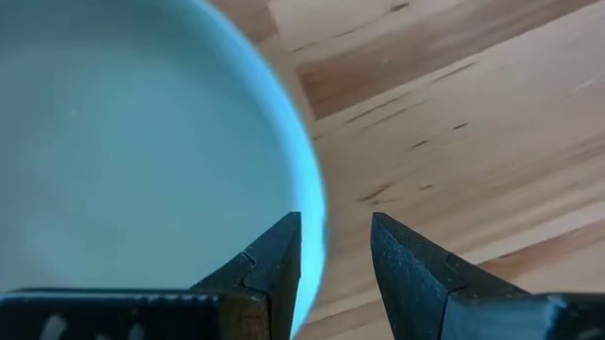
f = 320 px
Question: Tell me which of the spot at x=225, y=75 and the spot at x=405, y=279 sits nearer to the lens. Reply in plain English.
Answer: That would be the spot at x=405, y=279.

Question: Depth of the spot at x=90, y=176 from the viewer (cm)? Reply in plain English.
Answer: About 13.2 centimeters.

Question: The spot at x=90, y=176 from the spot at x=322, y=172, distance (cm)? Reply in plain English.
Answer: About 9.5 centimeters apart.

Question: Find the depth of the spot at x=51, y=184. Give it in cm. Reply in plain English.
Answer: I'd say 13.3 centimeters.

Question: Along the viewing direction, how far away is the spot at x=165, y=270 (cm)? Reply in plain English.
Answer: Close to 14.6 centimeters.

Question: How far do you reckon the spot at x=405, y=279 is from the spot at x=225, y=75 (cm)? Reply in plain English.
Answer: approx 9.1 centimeters

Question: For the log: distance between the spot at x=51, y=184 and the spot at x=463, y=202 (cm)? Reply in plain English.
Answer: I'd say 17.4 centimeters.

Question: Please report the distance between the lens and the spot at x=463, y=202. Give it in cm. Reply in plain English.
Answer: Roughly 13.9 centimeters from the viewpoint.

